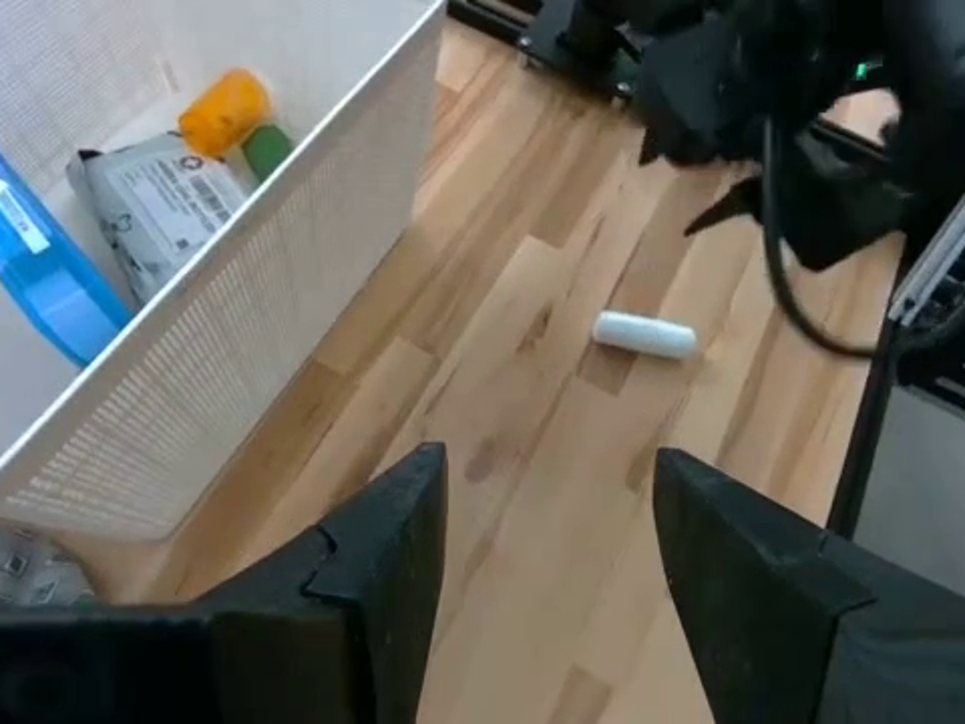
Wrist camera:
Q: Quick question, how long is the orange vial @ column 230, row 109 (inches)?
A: 3.0 inches
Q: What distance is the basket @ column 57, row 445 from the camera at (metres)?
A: 0.256 metres
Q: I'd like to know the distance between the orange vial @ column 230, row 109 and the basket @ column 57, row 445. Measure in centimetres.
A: 34.6 centimetres
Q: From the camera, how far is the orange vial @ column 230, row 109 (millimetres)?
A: 508 millimetres
